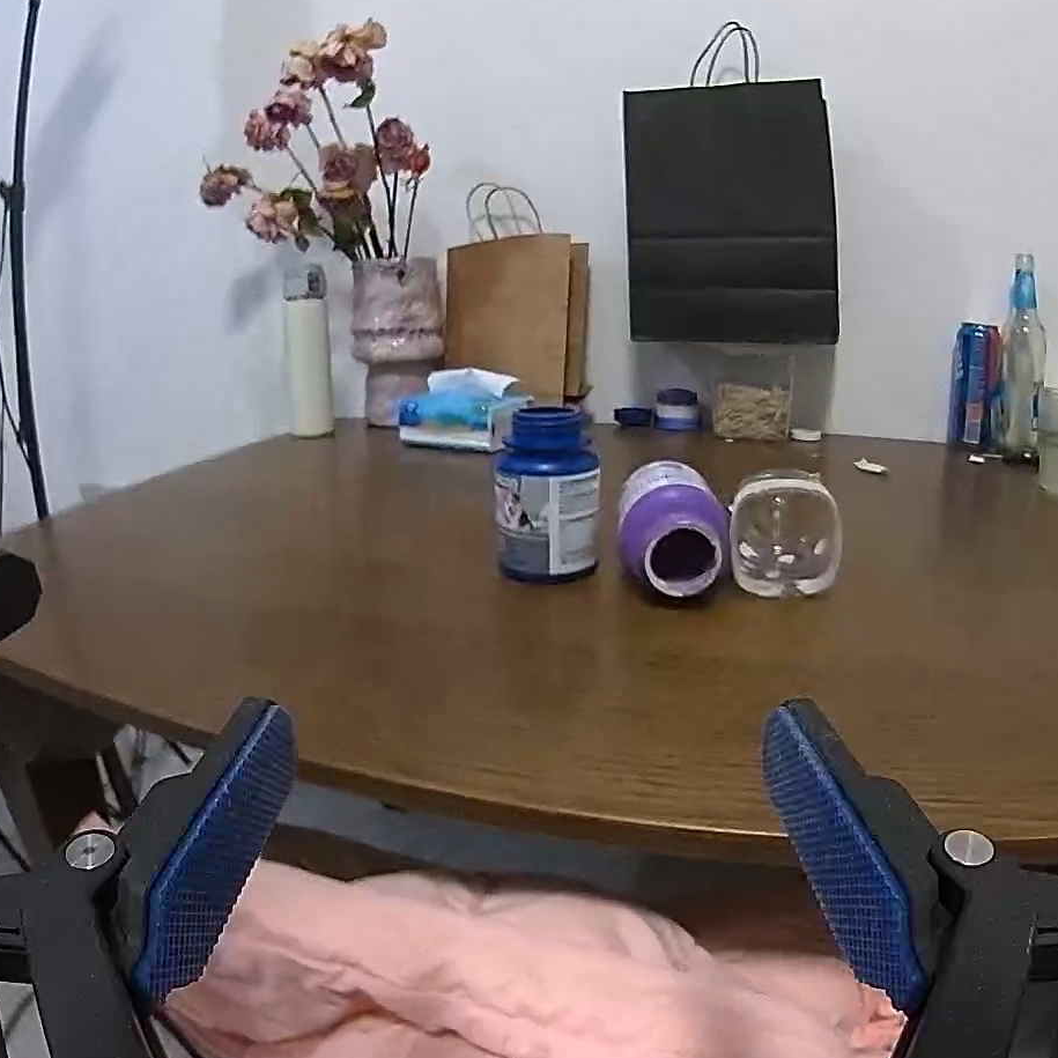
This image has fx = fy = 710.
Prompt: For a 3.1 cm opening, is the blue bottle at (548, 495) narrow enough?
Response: no

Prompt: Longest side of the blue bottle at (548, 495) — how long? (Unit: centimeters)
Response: About 10.4 cm.

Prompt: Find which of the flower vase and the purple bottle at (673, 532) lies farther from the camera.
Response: Probably the flower vase.

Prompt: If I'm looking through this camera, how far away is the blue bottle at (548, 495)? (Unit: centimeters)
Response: Roughly 40.4 cm from the viewpoint.

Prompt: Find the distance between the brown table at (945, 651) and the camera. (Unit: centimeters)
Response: Depth: 31.2 cm.

